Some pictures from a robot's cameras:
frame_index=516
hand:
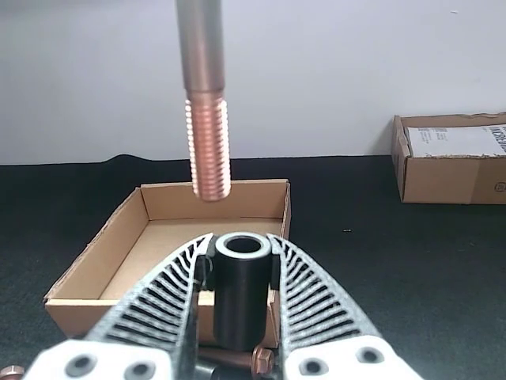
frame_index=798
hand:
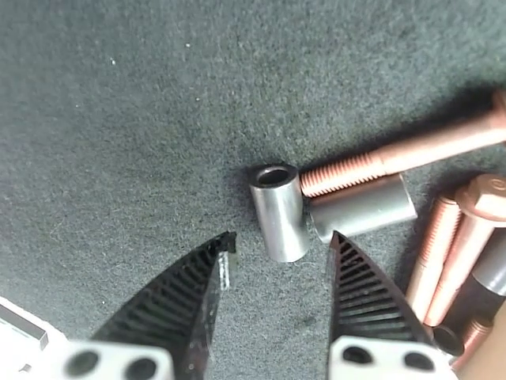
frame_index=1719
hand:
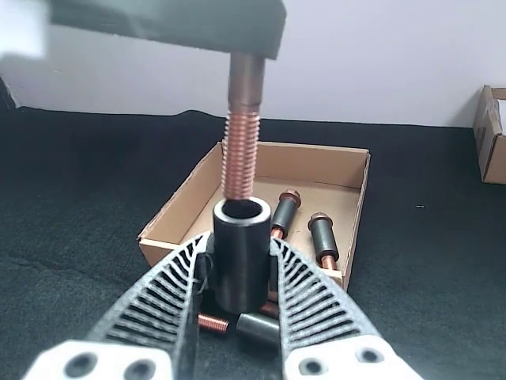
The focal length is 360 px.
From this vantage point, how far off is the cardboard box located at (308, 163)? Approx. 14.4 inches.
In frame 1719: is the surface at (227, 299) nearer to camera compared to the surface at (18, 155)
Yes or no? Yes.
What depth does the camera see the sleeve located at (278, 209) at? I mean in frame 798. Approx. 5.5 inches.
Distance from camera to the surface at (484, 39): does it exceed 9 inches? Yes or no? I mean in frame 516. Yes.
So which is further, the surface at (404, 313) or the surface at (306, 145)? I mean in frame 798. The surface at (306, 145).
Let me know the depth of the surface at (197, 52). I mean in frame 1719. Approx. 19.0 inches.
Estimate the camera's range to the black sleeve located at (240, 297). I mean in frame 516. Approx. 4.6 inches.
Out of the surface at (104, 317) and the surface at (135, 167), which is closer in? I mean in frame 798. The surface at (135, 167).
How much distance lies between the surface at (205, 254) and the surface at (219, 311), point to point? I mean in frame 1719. Approx. 6.6 inches.
